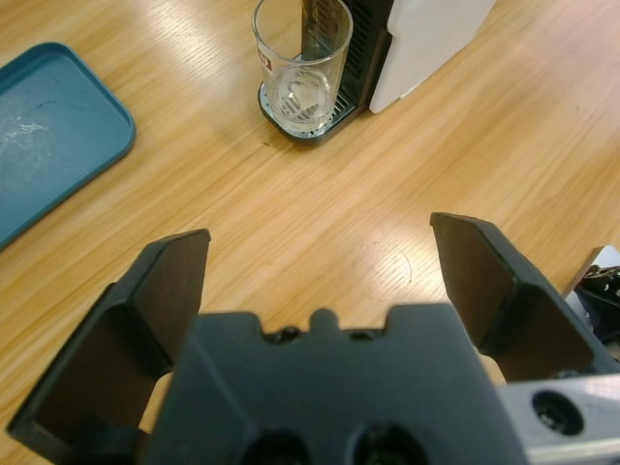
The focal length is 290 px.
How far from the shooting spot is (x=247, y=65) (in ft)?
1.052

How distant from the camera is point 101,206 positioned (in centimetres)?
27.5

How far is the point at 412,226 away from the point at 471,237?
0.212 meters

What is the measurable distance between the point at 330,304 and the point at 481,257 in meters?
0.198

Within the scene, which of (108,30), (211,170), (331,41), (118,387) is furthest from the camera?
(108,30)

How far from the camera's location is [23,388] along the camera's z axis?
0.237m

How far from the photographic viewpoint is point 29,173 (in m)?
0.273

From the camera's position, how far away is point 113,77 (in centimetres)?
30.4

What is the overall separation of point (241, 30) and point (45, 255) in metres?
0.313

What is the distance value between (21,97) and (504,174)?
0.524 metres

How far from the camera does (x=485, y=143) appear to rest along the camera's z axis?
0.325m

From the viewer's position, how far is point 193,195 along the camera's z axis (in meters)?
0.285

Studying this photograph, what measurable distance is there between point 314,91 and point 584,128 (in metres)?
0.346

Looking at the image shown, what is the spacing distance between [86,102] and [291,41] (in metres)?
0.220

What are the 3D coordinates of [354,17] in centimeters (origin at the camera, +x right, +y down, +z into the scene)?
(2.9, -18.2, 22.2)

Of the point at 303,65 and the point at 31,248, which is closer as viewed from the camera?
the point at 303,65

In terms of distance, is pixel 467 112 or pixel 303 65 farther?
pixel 467 112

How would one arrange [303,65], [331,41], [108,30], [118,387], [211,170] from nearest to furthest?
[118,387] → [303,65] → [331,41] → [211,170] → [108,30]

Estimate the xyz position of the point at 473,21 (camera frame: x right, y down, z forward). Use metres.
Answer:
(0.165, -0.242, 0.298)

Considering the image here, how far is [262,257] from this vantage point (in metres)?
0.279

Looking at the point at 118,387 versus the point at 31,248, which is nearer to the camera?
the point at 118,387

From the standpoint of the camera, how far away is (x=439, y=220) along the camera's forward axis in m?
0.112

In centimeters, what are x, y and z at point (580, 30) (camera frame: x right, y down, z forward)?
(36.6, -30.5, 37.5)
